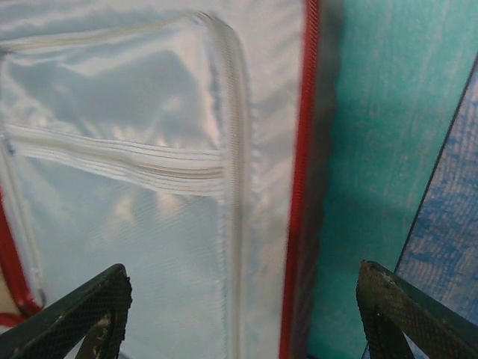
Q: Would the NumPy slice img[:, :img.shape[1] // 2] include the luggage at (165, 123)?
A: yes
Q: Using pixel coordinates with the origin at the top-left corner, does the luggage at (165, 123) have a smaller x value than the red zipper strip at (287, 340)?
A: yes
Q: Treated as a south-up map, would the red zipper strip at (287, 340) lie to the north of the luggage at (165, 123)?
A: yes
